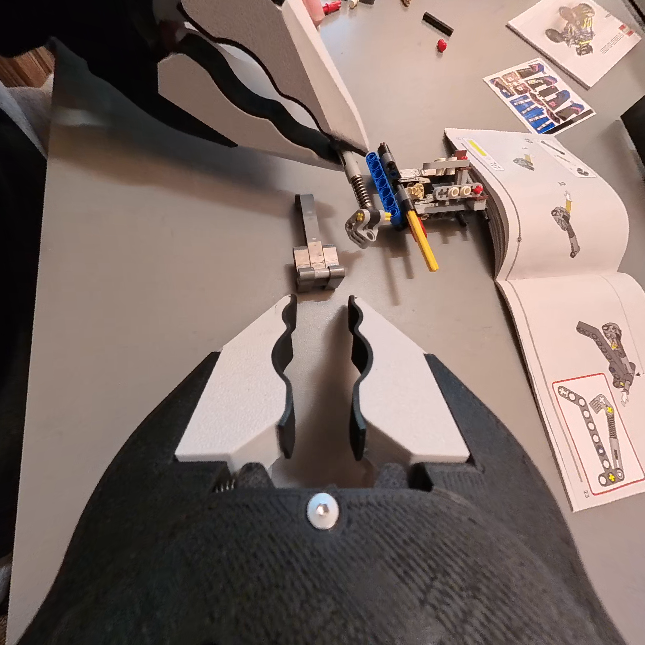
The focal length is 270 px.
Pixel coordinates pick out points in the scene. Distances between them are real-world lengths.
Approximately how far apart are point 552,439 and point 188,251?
23.4 cm

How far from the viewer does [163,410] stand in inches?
2.86

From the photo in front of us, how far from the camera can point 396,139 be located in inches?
8.09

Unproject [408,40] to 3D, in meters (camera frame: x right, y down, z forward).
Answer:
(0.077, -0.252, 0.241)

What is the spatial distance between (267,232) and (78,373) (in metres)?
0.121

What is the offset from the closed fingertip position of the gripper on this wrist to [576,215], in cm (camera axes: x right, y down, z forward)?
(17.0, -5.7, 2.8)

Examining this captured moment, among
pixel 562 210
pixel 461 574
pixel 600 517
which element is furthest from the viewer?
pixel 562 210

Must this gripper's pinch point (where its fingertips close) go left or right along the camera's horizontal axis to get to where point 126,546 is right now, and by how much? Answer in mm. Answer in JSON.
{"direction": "left", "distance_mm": 35}

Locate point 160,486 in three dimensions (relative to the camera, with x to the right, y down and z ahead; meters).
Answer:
(-0.034, 0.034, 0.057)

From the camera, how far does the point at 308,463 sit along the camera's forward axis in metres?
0.134

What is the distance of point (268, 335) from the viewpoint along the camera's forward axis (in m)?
0.102

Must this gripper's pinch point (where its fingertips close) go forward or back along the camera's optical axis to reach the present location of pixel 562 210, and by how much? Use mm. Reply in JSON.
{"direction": "forward", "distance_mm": 26}

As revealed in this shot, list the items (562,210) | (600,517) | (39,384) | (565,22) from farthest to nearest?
(565,22) > (562,210) > (600,517) > (39,384)

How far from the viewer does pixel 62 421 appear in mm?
123

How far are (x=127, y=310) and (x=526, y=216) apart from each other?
0.790 ft

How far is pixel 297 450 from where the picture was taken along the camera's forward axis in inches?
5.31

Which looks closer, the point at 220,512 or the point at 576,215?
the point at 220,512

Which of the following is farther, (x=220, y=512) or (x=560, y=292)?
(x=560, y=292)

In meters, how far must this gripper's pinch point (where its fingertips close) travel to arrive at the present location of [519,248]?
0.132

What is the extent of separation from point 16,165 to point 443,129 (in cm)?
29.5

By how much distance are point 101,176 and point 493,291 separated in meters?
0.254

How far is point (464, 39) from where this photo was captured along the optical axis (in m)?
0.255

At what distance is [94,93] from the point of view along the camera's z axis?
0.174 m

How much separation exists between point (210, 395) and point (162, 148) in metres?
0.175

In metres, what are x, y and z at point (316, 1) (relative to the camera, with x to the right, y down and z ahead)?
(-0.003, -0.149, 0.126)

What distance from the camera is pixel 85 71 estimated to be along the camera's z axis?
0.583 ft

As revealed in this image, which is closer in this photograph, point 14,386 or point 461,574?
point 461,574
